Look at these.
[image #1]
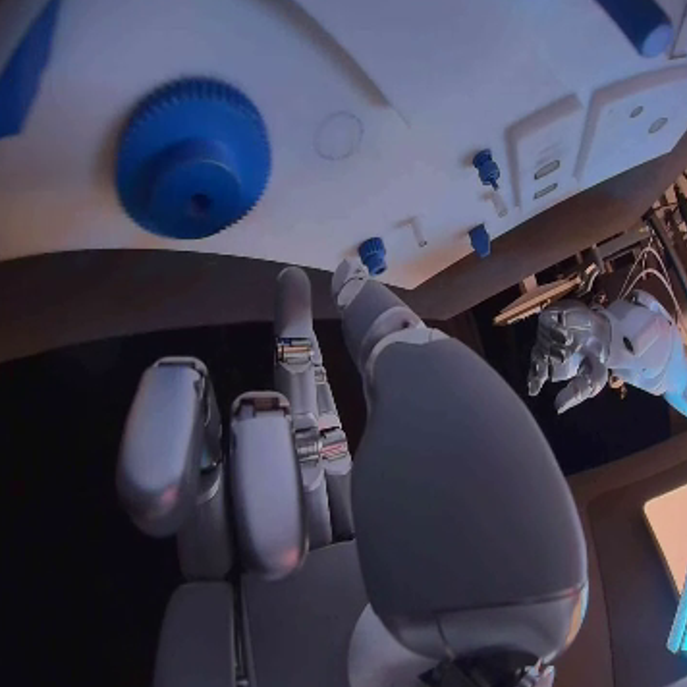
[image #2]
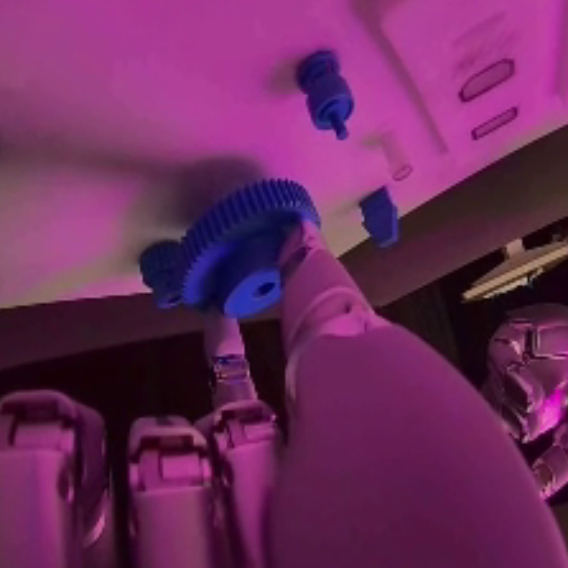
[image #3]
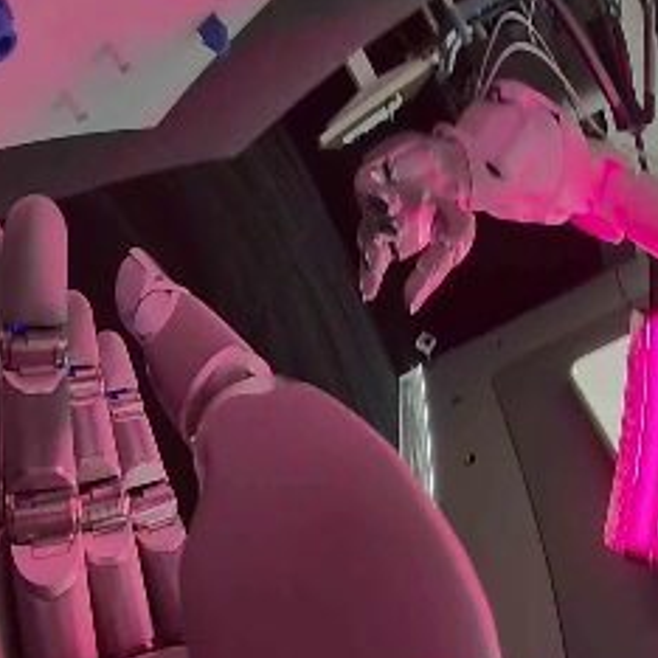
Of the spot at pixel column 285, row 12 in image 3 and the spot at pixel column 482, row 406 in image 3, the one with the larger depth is the spot at pixel column 482, row 406 in image 3.
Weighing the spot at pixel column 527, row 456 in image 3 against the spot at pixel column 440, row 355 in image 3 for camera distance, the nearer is the spot at pixel column 527, row 456 in image 3.
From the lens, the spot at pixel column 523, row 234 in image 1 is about 0.300 m away.
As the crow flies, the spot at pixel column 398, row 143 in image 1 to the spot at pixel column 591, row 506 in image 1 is 3.028 m.
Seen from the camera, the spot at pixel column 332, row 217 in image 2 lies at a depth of 0.214 m.
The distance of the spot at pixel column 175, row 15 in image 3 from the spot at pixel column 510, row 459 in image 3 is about 2.377 m.
